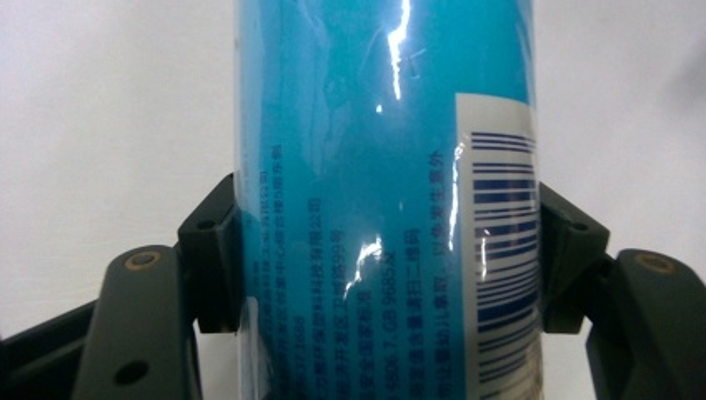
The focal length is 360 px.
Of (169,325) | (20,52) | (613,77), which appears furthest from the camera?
(613,77)

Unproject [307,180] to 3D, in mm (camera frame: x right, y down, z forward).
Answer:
(-9, -4, 68)

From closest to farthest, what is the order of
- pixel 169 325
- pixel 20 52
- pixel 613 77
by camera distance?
pixel 169 325 < pixel 20 52 < pixel 613 77

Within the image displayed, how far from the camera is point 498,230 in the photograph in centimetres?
7.0

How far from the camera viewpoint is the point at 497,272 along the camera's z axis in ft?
0.228

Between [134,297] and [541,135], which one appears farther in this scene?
[541,135]

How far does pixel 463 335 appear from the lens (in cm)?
6.6

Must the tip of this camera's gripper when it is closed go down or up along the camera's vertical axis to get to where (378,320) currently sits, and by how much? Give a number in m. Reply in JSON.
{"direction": "down", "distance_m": 0.026}

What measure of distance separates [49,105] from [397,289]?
5.34 inches

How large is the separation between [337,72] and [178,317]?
51 millimetres

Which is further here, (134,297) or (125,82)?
(125,82)

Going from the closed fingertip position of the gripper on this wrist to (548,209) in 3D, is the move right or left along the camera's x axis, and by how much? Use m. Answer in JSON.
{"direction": "right", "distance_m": 0.043}

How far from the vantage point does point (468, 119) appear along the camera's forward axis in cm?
6.7

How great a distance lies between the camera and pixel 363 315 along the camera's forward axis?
0.214 feet

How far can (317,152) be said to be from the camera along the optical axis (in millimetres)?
67

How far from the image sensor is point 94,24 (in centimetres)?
12.4

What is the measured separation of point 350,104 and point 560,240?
0.056 metres

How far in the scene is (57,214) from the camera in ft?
0.408

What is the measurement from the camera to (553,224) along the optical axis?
0.085m

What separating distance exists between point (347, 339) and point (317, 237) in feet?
0.063

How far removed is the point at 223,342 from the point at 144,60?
10.3 centimetres

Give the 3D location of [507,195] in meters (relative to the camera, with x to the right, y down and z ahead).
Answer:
(0.030, -0.001, 0.071)

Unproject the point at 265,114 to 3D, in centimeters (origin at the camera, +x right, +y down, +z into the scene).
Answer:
(-1.7, -1.7, 7.2)

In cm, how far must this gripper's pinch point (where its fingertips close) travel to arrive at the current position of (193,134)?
6.8

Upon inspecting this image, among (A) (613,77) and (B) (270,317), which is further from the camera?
(A) (613,77)

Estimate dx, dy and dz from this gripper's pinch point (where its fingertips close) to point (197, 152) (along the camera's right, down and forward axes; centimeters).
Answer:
(-6.1, -1.2, 2.1)
